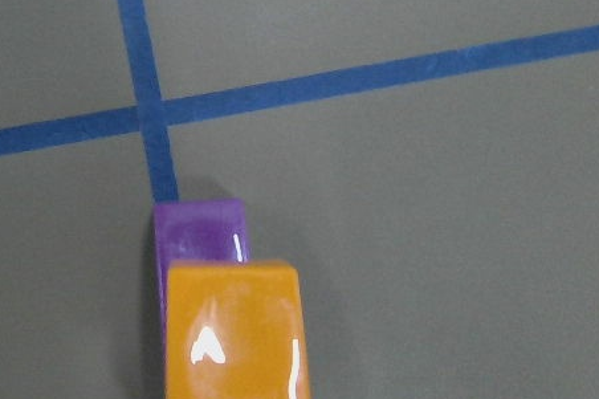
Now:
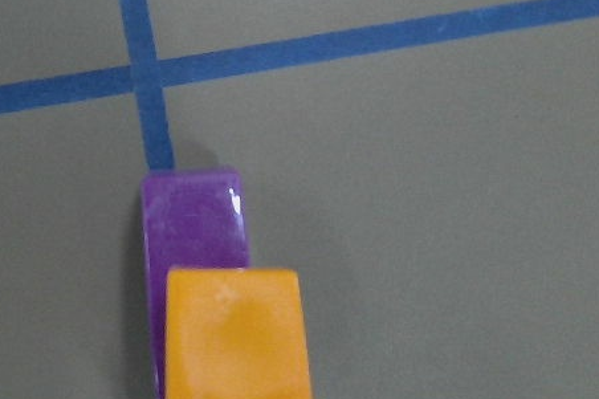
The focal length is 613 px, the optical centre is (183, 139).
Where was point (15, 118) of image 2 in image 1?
[30, 157]
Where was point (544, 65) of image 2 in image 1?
[528, 100]
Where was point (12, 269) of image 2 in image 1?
[28, 299]
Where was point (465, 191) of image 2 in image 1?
[456, 221]
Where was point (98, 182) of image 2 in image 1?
[108, 216]
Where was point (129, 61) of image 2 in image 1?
[135, 102]
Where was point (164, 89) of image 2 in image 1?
[169, 128]
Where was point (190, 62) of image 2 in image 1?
[193, 102]
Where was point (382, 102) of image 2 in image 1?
[375, 138]
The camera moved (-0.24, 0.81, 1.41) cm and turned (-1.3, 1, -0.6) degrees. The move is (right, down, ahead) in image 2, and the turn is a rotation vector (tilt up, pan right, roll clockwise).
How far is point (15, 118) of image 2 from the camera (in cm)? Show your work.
In image 1: (30, 157)
Lens distortion: small
Without the rotation = (30, 157) rotated by (1.3, -1, 0.6) degrees = (19, 141)
Disparity in y = 141 - 118 = 23 px
Pixels from centre = 141 - 139 = 2 px
Depth = (focal length × move down - pixels from centre × move ahead) / disparity = (613 × 0.81 - 2 × 1.41) / 23 = (496.53 - 2.82) / 23 = 493.71 / 23 = 21.5 cm
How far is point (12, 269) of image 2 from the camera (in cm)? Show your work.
In image 1: (28, 299)
Lens distortion: small
Without the rotation = (28, 299) rotated by (1.3, -1, 0.6) degrees = (16, 283)
Disparity in y = 283 - 269 = 14 px
Pixels from centre = 283 - 139 = 144 px
Depth = (focal length × move down - pixels from centre × move ahead) / disparity = (613 × 0.81 - 144 × 1.41) / 14 = (496.53 - 203.04) / 14 = 293.49 / 14 = 21.0 cm
